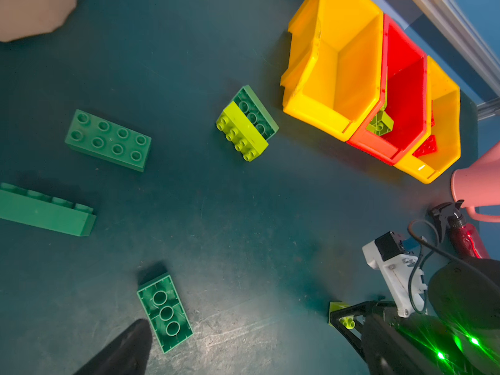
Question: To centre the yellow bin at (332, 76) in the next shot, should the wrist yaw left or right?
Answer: right

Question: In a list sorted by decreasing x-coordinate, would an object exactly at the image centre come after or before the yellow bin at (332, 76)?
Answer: after

